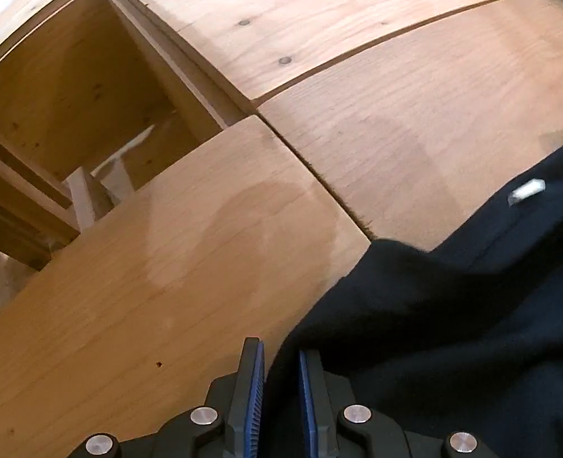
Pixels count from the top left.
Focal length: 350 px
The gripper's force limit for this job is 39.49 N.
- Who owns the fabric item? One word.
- Unknown
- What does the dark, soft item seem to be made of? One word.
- Fabric
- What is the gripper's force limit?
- 39.49 N
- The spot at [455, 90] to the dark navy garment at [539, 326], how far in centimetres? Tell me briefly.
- Around 15.5 centimetres, point to point.
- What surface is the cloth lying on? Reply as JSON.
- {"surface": "wooden boards"}
